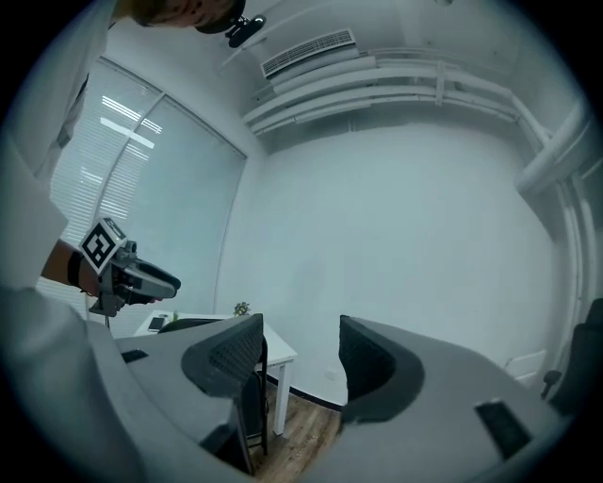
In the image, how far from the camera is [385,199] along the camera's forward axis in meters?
1.005

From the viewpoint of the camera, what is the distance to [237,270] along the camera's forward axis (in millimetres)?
1513

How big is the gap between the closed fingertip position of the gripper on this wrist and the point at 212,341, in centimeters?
6.6

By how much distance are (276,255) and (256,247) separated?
29.3 centimetres

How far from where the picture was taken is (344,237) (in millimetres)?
1103

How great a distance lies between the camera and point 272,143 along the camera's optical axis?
6.092 ft

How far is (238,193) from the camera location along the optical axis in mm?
1464

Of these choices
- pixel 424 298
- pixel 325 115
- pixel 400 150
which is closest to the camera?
pixel 424 298

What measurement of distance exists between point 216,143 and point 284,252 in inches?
52.20

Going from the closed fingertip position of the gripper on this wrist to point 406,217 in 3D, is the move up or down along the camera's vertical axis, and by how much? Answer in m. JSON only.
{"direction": "up", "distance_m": 0.273}

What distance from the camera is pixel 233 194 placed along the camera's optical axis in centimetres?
141.8

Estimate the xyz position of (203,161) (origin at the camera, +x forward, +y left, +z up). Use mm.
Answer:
(1073, 920, 805)

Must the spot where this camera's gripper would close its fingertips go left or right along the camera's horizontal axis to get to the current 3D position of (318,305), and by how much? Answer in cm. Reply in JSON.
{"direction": "right", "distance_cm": 14.5}

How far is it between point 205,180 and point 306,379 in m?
2.010

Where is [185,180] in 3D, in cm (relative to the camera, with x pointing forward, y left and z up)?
(95.6, 99.7, 57.0)

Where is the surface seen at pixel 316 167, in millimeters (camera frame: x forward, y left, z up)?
(1384, -154, 839)

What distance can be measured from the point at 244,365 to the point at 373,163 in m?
1.495

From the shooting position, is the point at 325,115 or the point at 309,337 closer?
the point at 309,337

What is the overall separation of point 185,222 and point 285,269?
0.976m

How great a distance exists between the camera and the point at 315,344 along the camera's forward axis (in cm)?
101.5

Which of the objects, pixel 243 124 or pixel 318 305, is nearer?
pixel 318 305

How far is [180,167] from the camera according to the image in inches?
35.24

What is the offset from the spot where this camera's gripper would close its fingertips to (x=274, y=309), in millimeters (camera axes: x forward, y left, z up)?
(1142, 242, -529)

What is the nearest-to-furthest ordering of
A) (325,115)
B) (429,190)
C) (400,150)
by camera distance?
(429,190) < (400,150) < (325,115)

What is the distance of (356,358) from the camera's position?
0.065 m

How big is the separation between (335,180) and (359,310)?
3.702 feet
